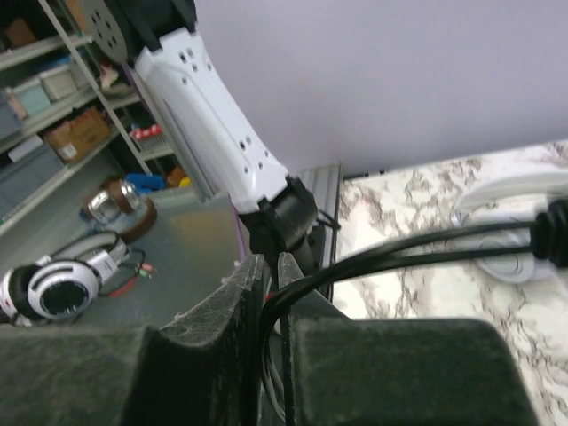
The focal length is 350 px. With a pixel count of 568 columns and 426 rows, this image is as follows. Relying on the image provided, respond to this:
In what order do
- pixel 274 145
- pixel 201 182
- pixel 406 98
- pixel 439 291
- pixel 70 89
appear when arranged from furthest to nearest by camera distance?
pixel 70 89
pixel 201 182
pixel 274 145
pixel 406 98
pixel 439 291

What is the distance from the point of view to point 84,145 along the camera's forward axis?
2159 mm

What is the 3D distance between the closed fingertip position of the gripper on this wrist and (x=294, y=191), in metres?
0.267

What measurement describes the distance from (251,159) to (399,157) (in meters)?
0.390

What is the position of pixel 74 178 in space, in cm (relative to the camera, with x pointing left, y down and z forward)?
(147.2, -25.4, 238.6)

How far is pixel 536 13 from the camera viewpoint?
0.495 m

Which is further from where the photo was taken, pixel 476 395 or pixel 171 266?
pixel 171 266

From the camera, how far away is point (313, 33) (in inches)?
22.08

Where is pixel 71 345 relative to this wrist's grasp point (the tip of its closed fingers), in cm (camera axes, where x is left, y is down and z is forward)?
(1.4, -0.7, -11.7)

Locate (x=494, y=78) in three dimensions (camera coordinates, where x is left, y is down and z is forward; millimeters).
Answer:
(-336, -222, 556)

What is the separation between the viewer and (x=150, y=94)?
63.7cm

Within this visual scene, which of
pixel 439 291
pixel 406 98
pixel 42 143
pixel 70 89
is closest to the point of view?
pixel 439 291

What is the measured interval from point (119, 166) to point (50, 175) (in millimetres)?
826

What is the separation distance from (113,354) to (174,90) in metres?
0.356

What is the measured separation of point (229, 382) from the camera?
71mm

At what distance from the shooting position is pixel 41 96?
2.123 meters

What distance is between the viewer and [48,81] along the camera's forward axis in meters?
2.153

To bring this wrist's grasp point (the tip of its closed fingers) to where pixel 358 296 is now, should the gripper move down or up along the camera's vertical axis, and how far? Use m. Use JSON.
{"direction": "down", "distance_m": 0.083}

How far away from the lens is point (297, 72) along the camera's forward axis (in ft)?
1.989

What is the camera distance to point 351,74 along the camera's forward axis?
23.35 inches

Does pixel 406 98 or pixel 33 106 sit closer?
pixel 406 98

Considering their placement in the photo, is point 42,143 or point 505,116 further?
point 42,143

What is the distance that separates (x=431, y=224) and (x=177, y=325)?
482 mm

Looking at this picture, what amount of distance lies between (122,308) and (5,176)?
1685mm

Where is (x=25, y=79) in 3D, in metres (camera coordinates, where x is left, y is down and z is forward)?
(1.584, -0.825, 2.082)

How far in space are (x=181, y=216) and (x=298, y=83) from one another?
371mm

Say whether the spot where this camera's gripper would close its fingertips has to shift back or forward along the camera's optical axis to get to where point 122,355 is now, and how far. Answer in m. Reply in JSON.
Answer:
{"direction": "back", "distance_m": 0.115}
